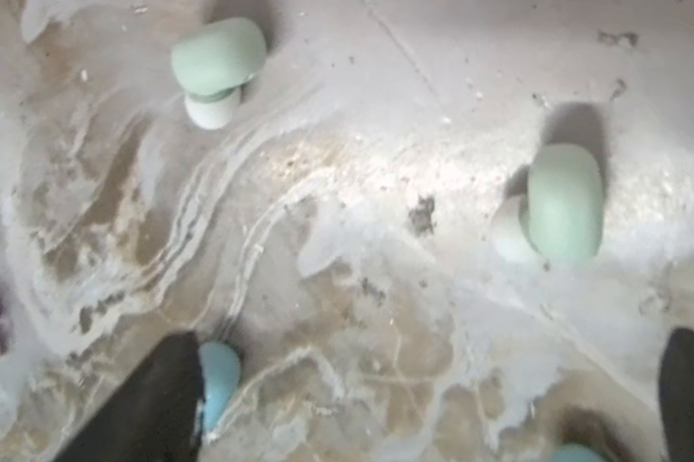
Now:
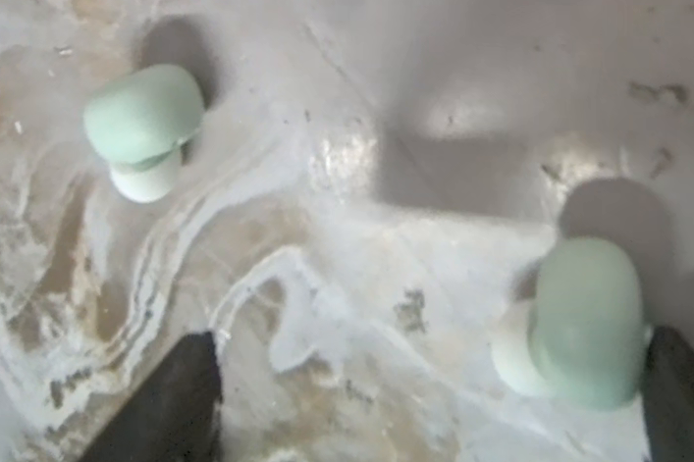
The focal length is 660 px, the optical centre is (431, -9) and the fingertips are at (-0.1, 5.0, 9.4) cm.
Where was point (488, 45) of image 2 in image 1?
[498, 5]
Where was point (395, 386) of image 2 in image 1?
[404, 280]
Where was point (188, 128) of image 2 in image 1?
[254, 69]
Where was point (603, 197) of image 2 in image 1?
[576, 115]
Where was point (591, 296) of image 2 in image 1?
[567, 189]
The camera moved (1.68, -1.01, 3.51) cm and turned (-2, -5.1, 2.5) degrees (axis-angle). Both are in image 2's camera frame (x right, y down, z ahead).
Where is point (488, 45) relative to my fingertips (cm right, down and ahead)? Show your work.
Same point in image 1: (498, 5)
Lens distortion: small
Corrected for the turn = (498, 5) rotated by (2, 5.1, -2.5) degrees = (558, -22)
Parallax in x = 558 - 488 = 70 px
Pixels from centre = 558 - 431 = 127 px
Depth = (focal length * move right - pixels from centre * move ahead) / parallax = (660 * 1.68 - 127 * 3.51) / 70 = (1108.8 - 445.77) / 70 = 663.03 / 70 = 9.5 cm
Right of the camera = (x - centre x) * depth / focal length = (488 - 431) * 9.5 / 660 = 0.8 cm
Down from the camera = (y - centre y) * depth / focal length = (45 - (-9)) * 9.5 / 660 = 0.8 cm
Offset = (right, down, depth) - fingertips = (0.8, 0.8, 9.5) - (-0.1, 5.0, 9.4) = (0.9, -4.2, 0.1) cm
Between the fingers? no
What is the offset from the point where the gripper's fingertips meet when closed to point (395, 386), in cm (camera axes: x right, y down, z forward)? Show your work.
Same point in image 1: (404, 280)
Lens distortion: small
Corrected for the turn = (404, 280) rotated by (2, 5.1, -2.5) degrees = (475, 253)
Parallax in y = 253 - 386 = -133 px
Pixels from centre = 253 - (-9) = 262 px
Depth = (focal length * move down - pixels from centre * move ahead) / parallax = (660 * (-1.01) - 262 * 3.51) / (-133) = (-666.6 - 919.62) / (-133) = -1586.22 / (-133) = 11.9 cm
Right of the camera: about -0.7 cm
Down from the camera: about 6.6 cm
Offset = (right, down, depth) - fingertips = (-0.7, 6.6, 11.9) - (-0.1, 5.0, 9.4) = (-0.6, 1.6, 2.5) cm
Between the fingers? no
